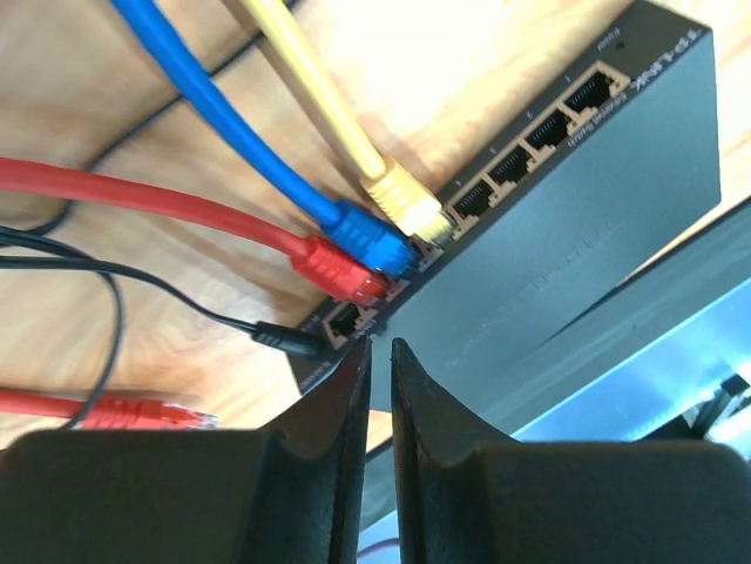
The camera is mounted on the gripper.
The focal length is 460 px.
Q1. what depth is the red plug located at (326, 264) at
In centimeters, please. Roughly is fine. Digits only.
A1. 13

